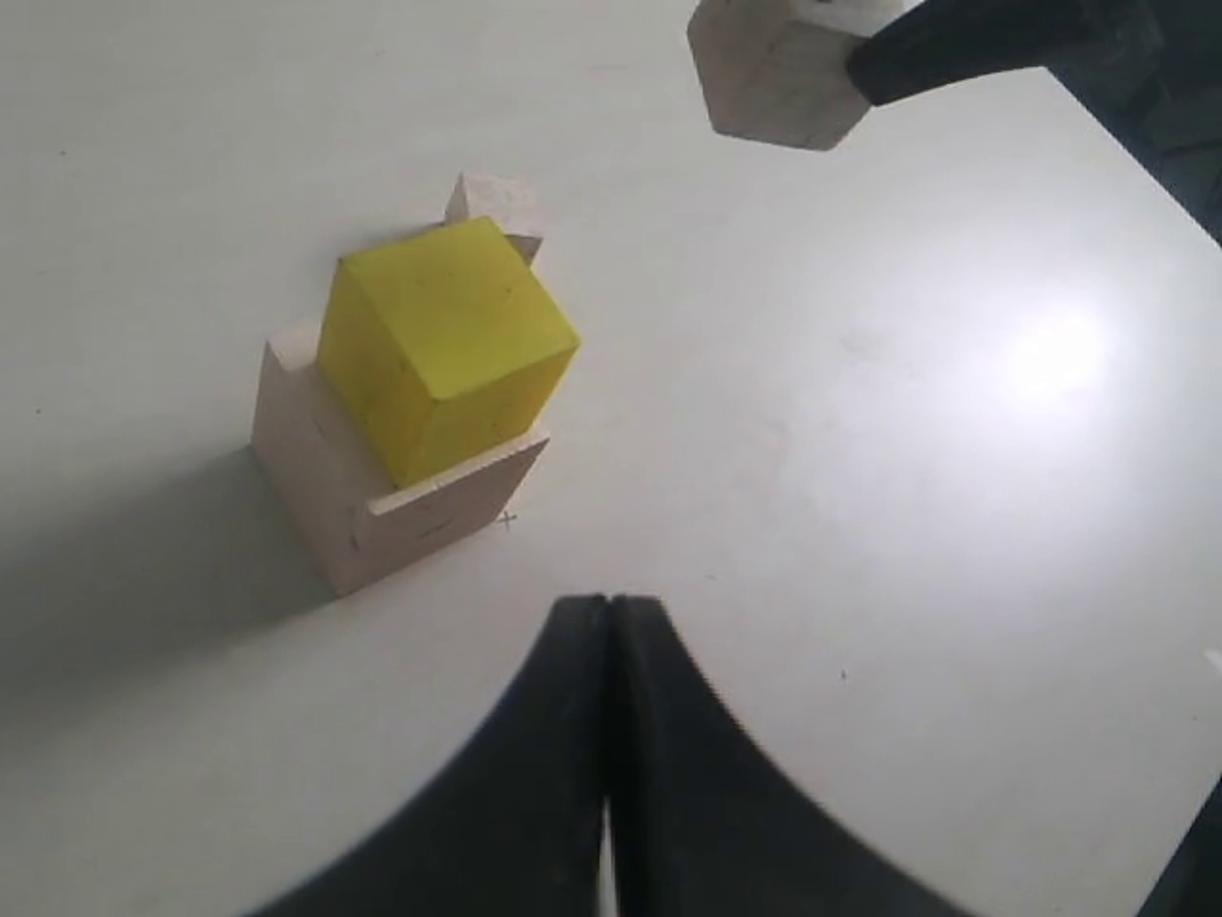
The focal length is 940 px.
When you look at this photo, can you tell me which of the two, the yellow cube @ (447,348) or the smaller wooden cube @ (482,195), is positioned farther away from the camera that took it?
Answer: The smaller wooden cube, by depth.
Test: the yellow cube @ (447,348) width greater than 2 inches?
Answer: yes
